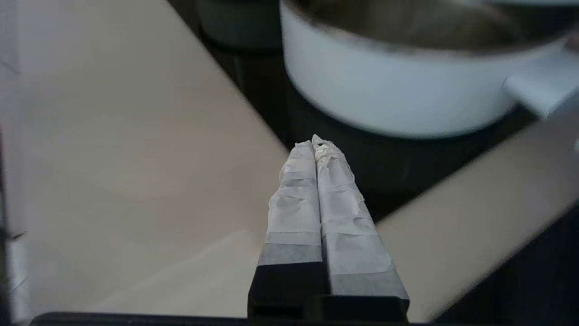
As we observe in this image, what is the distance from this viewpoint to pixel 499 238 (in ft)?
0.831

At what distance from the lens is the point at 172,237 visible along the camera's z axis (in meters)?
0.284

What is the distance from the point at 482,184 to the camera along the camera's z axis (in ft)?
0.945

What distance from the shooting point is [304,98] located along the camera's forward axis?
38.3 cm

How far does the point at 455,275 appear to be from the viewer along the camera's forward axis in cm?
24.0

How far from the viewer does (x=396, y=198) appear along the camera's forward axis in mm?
286

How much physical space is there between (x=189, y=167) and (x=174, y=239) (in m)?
0.084

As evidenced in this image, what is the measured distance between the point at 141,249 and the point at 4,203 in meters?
0.176

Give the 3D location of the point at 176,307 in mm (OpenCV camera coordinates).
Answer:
(-97, 121, 245)

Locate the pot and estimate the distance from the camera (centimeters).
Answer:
(398, 99), 29.1 centimeters

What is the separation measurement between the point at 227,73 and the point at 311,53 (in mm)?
163

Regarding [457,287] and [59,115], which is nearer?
[457,287]

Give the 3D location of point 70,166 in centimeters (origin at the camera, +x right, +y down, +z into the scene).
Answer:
(-26.2, 0.2, 34.3)

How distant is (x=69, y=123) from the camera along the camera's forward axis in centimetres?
38.7

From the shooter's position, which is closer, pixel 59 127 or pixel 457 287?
pixel 457 287

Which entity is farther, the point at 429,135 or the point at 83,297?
the point at 429,135

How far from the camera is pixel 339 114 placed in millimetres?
345

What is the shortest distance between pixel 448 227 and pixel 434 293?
6.4 cm
